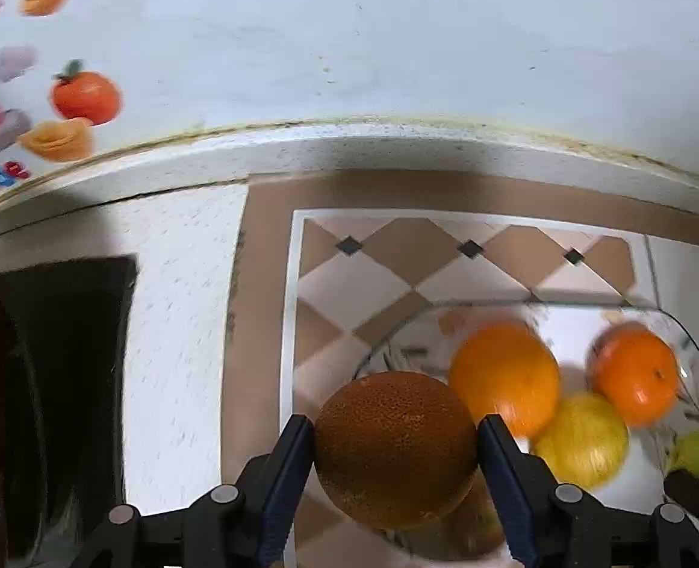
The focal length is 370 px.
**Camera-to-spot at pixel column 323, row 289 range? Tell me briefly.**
244 millimeters.

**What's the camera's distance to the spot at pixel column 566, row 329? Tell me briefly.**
About 207 millimeters.

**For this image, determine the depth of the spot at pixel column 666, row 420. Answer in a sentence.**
The camera is 185 millimeters from the spot at pixel column 666, row 420.

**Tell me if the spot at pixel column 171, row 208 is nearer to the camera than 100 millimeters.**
No.

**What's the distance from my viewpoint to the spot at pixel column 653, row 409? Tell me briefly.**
156 millimeters or so.

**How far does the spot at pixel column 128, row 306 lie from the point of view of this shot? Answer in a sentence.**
The spot at pixel column 128, row 306 sits about 253 millimeters away.

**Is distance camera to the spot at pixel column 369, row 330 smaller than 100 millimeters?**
No.

